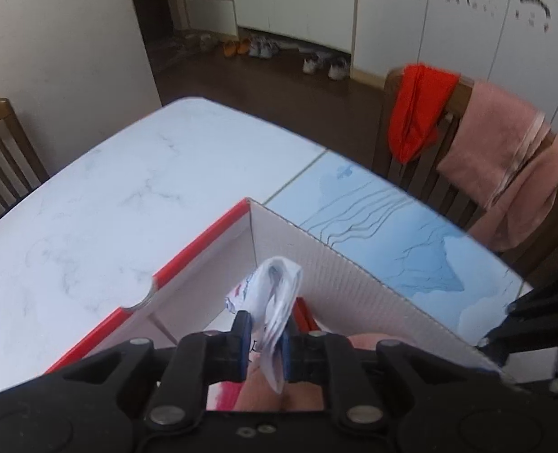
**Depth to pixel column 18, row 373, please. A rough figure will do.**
238 millimetres

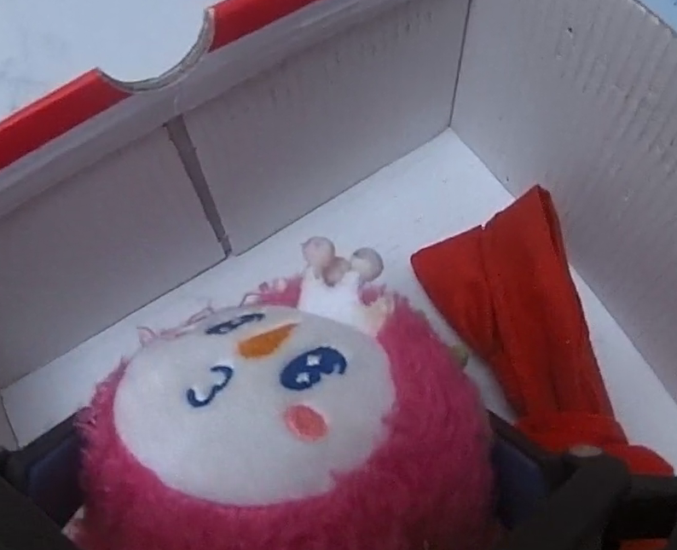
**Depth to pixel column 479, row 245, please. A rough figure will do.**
194 millimetres

